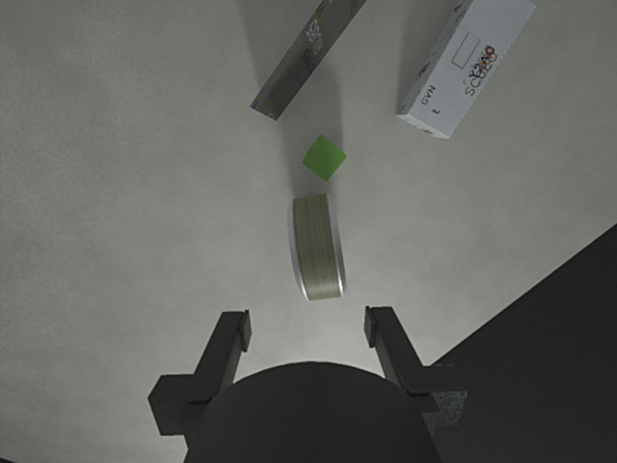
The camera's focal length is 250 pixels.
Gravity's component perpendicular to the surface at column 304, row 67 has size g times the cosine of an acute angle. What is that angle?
77 degrees.
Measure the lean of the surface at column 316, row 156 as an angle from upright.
90 degrees.
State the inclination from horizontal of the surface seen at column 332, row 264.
9 degrees.
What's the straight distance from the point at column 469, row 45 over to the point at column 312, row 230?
16 cm.
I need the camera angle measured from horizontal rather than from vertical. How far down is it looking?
66 degrees.
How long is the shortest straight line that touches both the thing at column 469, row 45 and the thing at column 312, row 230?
8 cm.
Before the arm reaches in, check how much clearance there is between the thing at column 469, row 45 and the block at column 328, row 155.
5 cm.
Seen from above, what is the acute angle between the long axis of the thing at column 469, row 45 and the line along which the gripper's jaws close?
64 degrees.
